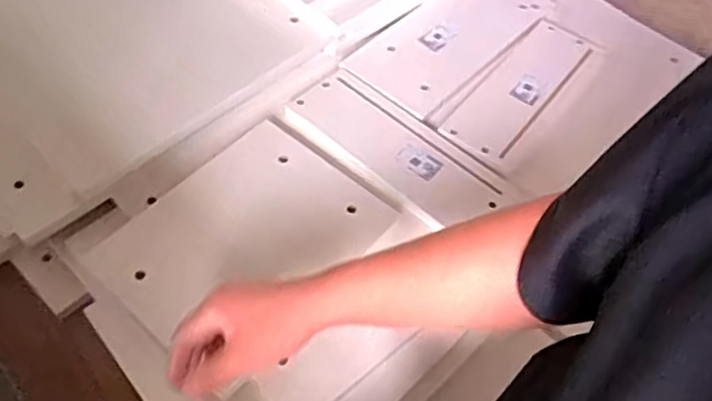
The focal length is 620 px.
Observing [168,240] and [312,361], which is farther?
[168,240]

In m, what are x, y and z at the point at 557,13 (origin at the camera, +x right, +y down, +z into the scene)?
(0.332, -0.309, 1.018)

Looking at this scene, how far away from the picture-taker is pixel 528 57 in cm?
90.9

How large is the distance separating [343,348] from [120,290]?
252mm

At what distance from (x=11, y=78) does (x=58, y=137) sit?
0.134m

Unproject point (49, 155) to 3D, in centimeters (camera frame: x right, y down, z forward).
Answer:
(-35.6, -5.3, 71.7)

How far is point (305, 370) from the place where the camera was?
2.038ft

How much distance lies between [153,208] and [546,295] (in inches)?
20.32

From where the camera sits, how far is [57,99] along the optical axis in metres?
0.791

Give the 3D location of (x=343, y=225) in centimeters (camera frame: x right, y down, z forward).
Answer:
(-1.5, 3.0, 73.4)

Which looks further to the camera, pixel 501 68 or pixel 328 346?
pixel 501 68

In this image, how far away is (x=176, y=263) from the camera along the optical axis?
690 millimetres

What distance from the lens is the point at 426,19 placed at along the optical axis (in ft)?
3.135

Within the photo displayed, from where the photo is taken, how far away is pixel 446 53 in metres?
0.958

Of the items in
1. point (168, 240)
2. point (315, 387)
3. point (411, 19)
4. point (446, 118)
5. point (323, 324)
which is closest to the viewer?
point (323, 324)

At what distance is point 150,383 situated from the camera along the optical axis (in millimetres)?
651

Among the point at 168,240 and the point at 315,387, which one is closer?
the point at 315,387

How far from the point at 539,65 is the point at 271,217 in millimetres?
463

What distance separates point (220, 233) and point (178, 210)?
0.065 m

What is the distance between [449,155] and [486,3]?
13.16 inches

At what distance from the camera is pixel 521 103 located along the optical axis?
2.881 ft

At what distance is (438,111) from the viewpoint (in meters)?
0.847

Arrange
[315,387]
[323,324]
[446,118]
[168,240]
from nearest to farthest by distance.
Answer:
[323,324] → [315,387] → [168,240] → [446,118]
